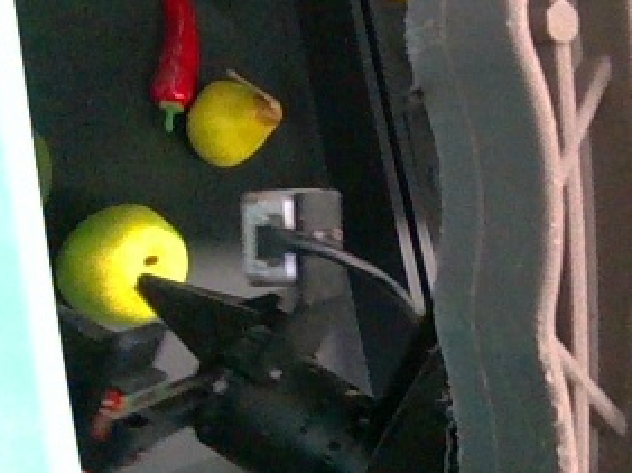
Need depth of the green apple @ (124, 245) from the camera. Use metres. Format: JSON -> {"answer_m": 0.556}
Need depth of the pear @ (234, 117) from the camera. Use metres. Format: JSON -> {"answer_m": 0.716}
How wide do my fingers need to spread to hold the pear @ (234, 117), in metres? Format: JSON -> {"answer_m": 0.063}
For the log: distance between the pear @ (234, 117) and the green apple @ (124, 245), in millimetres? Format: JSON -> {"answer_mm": 187}
